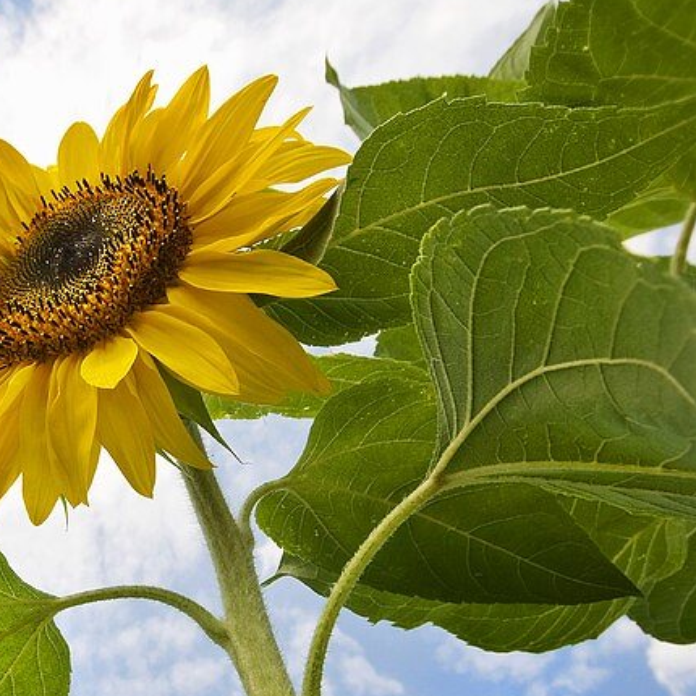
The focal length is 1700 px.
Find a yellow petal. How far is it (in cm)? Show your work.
Position in the image: (258, 275)
Opposite edges: (180, 271), (334, 282)
Size in the image = sqrt((334 - 180)^2 + (282 - 271)^2) = 154 px
Real size ≈ 6.5 cm
Distance = focal length * real size / size in the image = 1700 * 6.5 / 154 = 71.8 cm
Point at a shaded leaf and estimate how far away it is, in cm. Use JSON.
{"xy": [473, 177], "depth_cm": 66.6}
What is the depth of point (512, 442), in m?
0.644
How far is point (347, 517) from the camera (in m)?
0.764
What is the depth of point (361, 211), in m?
0.687
